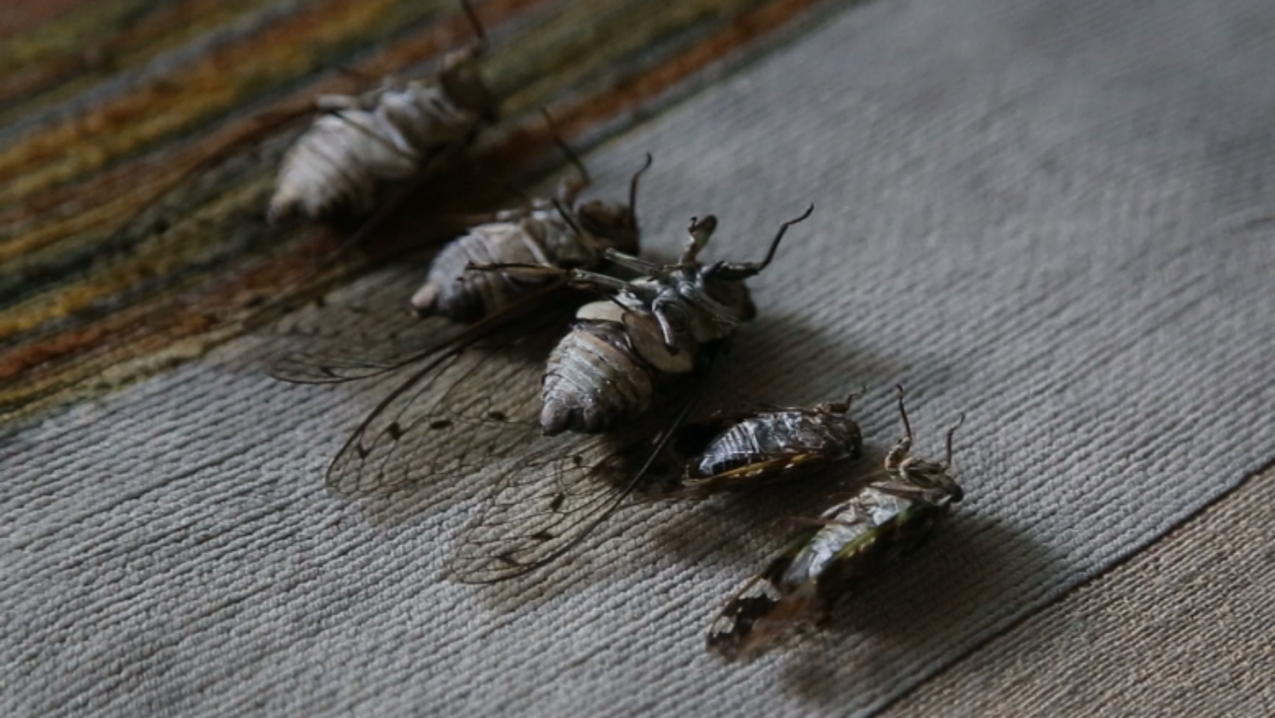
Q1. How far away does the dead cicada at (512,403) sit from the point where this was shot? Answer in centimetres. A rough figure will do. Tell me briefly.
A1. About 24 cm.

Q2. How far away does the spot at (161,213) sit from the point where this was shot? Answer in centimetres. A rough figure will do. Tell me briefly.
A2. About 27 cm.

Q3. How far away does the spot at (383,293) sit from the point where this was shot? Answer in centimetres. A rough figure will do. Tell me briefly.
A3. About 26 cm.

